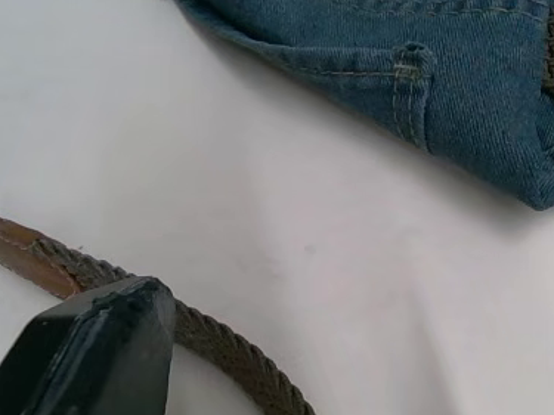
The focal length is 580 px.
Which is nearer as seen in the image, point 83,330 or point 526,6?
point 83,330

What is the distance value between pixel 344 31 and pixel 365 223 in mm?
63

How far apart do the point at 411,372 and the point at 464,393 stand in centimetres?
1.6

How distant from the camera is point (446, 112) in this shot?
17.2cm

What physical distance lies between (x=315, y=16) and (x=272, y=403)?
0.415 feet

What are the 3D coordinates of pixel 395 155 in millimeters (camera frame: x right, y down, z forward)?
(41, -18, 199)

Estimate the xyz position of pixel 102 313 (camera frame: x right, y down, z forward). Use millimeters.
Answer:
(-22, 14, 74)

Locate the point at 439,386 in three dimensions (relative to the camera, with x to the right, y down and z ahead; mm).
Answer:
(46, 51, 157)

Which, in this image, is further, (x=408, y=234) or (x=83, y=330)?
(x=408, y=234)

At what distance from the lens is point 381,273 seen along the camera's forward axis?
0.579 ft

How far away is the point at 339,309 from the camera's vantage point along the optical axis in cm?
17.0

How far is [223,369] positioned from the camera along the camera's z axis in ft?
0.507

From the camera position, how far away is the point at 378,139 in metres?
0.203

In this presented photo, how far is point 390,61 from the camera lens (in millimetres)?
176

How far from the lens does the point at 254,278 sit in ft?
0.571

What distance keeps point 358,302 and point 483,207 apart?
2.20 inches

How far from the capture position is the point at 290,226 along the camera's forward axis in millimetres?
185

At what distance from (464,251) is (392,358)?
44 millimetres

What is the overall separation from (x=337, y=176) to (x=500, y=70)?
0.200 feet

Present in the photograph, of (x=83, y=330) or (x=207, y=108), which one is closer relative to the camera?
(x=83, y=330)

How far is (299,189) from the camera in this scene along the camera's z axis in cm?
19.2
